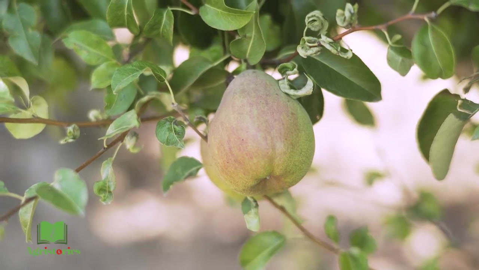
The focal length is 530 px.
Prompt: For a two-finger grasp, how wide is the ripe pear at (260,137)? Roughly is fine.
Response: 68 mm.

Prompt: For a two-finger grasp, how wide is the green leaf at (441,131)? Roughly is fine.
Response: 30 mm.

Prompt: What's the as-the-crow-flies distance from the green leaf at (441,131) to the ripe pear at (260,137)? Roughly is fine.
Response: 122 mm.

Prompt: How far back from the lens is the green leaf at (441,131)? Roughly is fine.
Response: 353 mm.

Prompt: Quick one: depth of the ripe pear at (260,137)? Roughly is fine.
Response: 333 mm.

